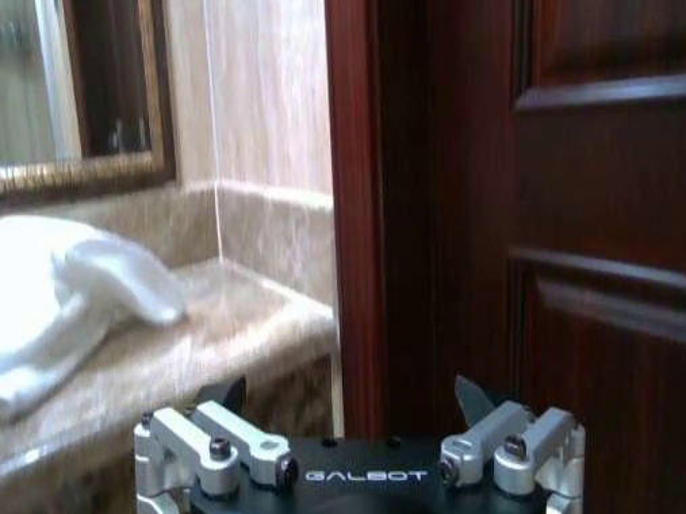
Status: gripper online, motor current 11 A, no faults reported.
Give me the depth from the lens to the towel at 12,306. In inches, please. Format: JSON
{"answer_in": 18.9}
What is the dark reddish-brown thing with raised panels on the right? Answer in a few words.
A wooden door.
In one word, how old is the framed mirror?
Unknown
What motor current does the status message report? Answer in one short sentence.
The reported motor current is 11 A.
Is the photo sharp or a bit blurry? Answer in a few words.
A bit blurry.
